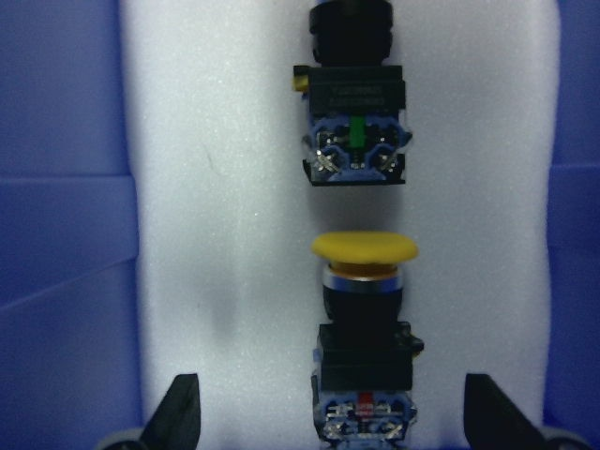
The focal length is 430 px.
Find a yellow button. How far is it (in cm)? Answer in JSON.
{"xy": [347, 247], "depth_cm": 15.9}
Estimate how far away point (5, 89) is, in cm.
10.6
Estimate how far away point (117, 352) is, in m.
0.163
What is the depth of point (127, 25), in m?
0.169
